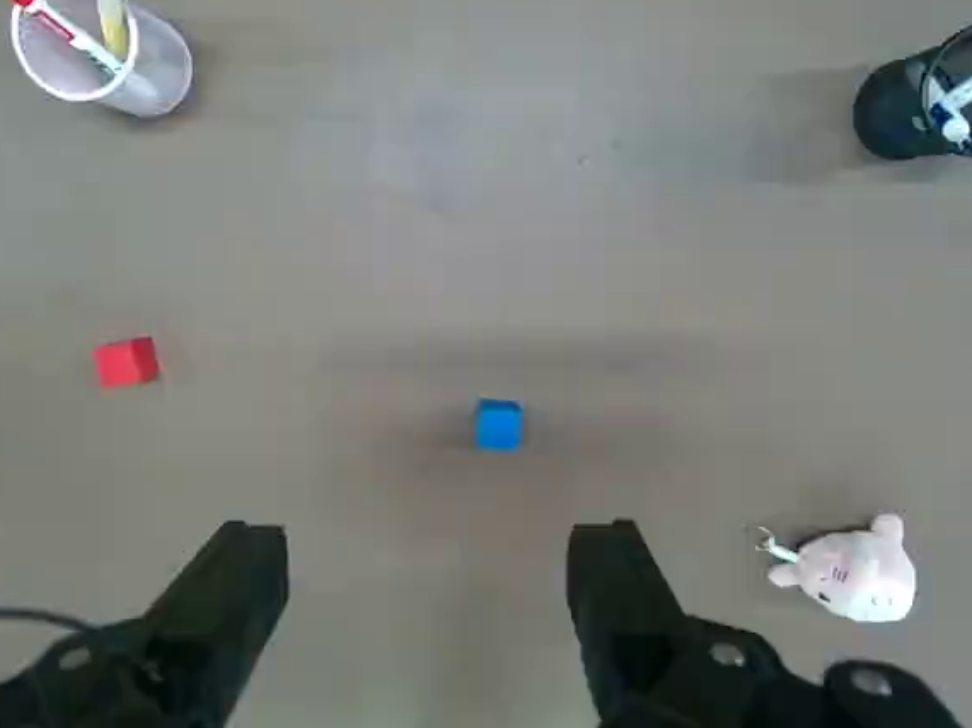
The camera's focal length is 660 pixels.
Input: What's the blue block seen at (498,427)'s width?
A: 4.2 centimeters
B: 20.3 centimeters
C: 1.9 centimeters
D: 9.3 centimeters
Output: A
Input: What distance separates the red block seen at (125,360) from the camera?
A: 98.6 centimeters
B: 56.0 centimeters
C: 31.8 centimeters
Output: B
